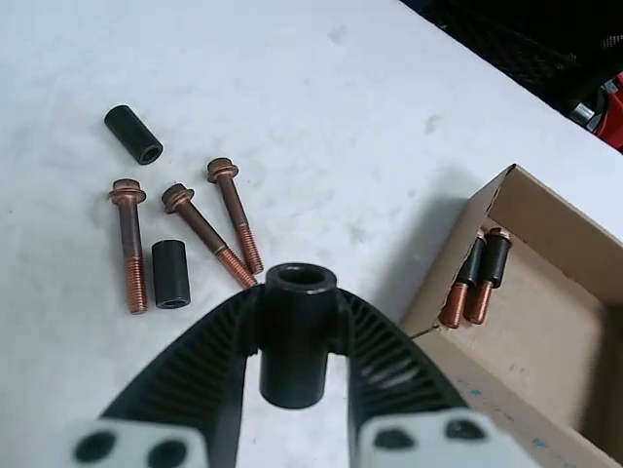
**Question:** If you measured straight from pixel (286, 244) to pixel (578, 363) with a ruler, what would you get (cm)? Return JSON.
**Answer:** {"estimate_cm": 19.0}

**Question:** Farther one, pixel (248, 440) or pixel (578, 363)? Return JSON.
**Answer:** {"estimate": "pixel (578, 363)"}

**Question:** Depth to the upright black sleeve at pixel (295, 375), please. Report lengths in cm. Return JSON.
**Answer:** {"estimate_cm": 12.0}

**Question:** Estimate the distance from the camera to pixel (122, 195). Report lengths in cm. Return JSON.
**Answer:** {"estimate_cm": 23.6}

